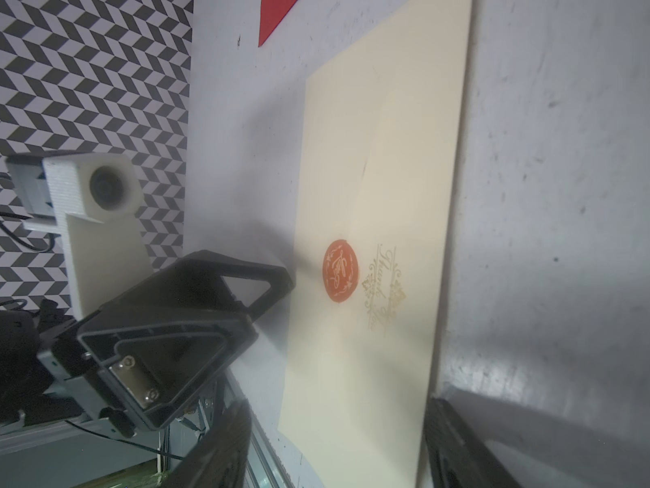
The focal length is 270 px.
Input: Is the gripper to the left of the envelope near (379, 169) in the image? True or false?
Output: true
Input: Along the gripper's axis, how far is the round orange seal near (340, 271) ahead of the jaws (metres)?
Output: 0.055 metres
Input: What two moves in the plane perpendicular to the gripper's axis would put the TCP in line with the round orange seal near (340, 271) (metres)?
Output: right by 0.008 metres, then up by 0.020 metres
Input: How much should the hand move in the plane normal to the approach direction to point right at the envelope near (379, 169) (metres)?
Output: right by 0.023 metres, then up by 0.066 metres
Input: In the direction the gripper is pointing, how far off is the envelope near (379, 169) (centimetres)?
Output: 5.7 centimetres
